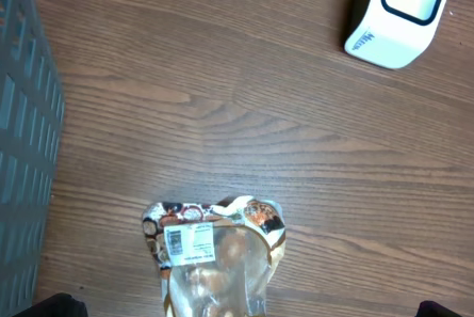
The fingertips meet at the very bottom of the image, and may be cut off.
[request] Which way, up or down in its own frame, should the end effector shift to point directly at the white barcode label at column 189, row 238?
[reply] Down.
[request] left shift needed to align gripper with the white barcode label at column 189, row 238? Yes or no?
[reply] yes
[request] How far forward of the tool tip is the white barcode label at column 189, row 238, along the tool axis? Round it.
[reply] 21 cm forward.
